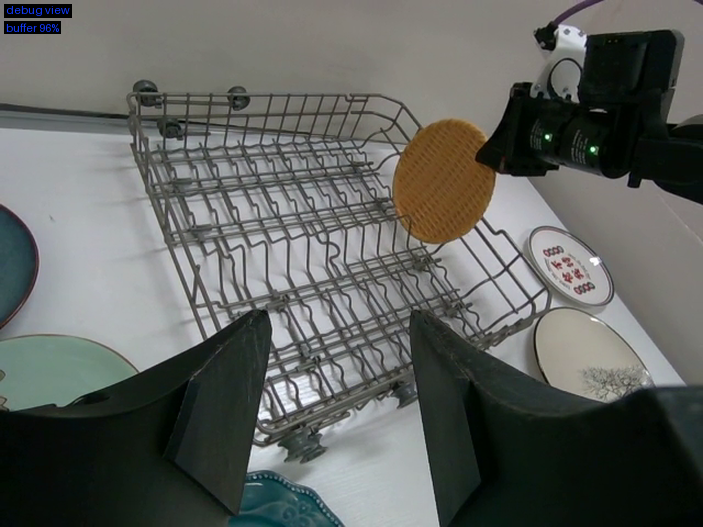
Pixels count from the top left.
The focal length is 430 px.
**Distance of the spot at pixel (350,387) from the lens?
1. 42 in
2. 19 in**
2.

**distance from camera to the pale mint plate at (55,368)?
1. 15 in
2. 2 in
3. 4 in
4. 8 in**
1.

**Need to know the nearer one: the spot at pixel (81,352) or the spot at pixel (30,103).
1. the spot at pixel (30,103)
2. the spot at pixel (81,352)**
2.

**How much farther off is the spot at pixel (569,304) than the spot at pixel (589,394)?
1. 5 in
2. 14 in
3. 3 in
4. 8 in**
1.

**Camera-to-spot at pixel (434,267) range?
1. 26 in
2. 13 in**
1.

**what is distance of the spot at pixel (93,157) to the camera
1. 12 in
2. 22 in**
2.

